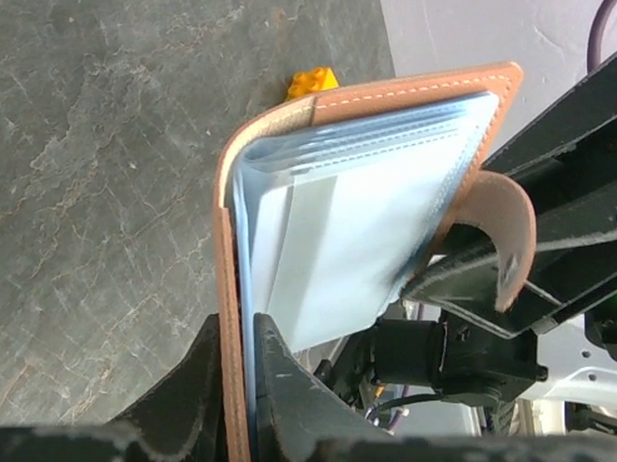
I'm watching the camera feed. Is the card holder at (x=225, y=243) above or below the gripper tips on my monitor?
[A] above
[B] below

[A]

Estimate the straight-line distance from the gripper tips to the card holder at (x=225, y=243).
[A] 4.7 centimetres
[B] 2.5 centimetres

[A]

